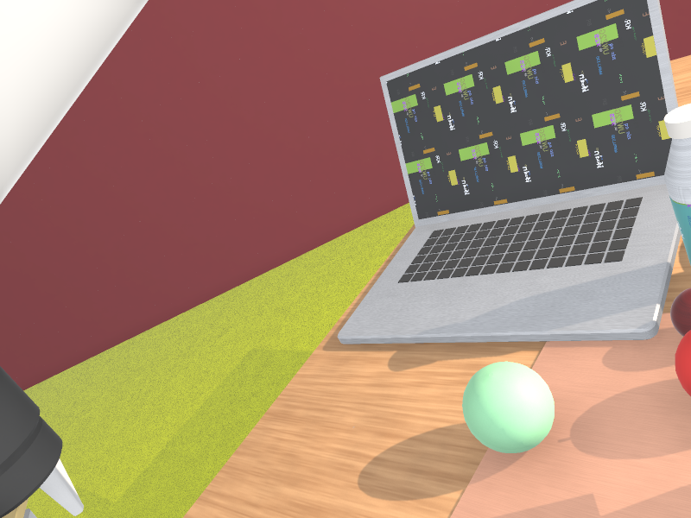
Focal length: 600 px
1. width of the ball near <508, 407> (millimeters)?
Around 64 mm
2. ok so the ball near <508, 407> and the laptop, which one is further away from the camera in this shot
The laptop
